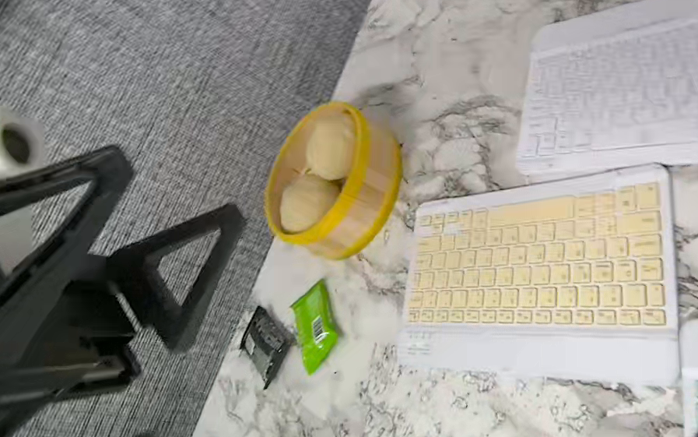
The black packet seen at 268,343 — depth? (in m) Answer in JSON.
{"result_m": 0.665}

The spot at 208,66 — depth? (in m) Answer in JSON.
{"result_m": 0.701}

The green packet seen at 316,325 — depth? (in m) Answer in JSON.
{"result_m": 0.606}

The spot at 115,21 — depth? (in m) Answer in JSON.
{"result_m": 0.641}

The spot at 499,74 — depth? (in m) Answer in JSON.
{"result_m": 0.547}

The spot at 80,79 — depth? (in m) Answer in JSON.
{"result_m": 0.635}

